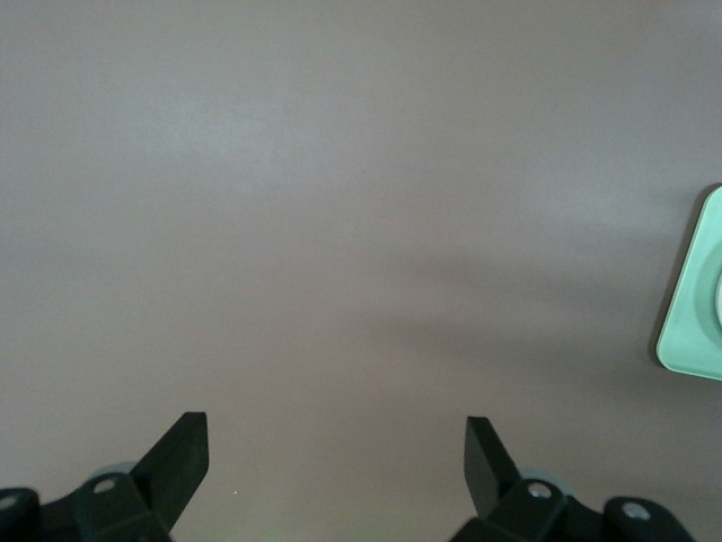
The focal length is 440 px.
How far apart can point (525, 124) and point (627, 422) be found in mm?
457

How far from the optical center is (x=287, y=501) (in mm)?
664

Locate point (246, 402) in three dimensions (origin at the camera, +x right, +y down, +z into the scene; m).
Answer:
(-0.172, 0.185, 0.637)

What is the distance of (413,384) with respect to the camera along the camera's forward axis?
631 millimetres

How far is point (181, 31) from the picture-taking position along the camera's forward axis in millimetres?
552

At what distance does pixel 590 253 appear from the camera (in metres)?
0.598

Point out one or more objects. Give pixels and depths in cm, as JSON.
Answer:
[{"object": "tray", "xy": [694, 306], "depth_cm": 60.0}]

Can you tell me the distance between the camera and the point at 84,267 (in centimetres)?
60.5

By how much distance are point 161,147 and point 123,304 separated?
225mm

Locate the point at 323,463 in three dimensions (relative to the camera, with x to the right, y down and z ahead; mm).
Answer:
(-62, 281, 653)

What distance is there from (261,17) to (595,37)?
1.394 feet

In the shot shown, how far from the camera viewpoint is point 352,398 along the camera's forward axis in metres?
0.635

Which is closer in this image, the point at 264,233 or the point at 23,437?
the point at 264,233

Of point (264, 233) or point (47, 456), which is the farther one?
point (47, 456)

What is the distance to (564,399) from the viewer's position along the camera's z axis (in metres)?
0.634

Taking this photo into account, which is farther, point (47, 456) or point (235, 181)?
point (47, 456)

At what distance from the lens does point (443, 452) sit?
648 mm

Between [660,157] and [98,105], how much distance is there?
2.442ft
